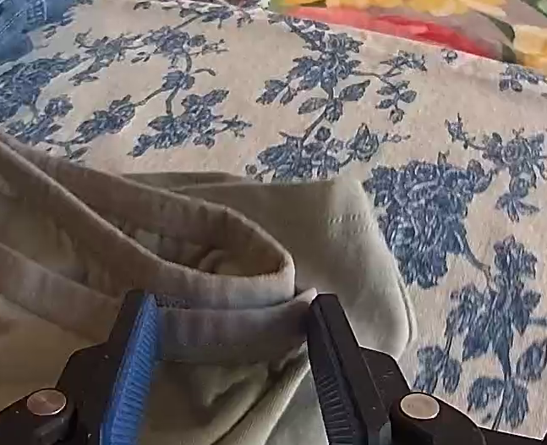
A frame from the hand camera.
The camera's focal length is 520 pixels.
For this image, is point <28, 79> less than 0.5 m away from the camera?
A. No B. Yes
B
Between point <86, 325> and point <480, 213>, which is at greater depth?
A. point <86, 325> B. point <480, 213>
B
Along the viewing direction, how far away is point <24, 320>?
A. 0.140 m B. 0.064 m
A
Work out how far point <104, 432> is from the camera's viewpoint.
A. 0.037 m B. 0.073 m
B
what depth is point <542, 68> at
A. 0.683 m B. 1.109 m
A
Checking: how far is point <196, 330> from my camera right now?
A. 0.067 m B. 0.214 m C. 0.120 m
C
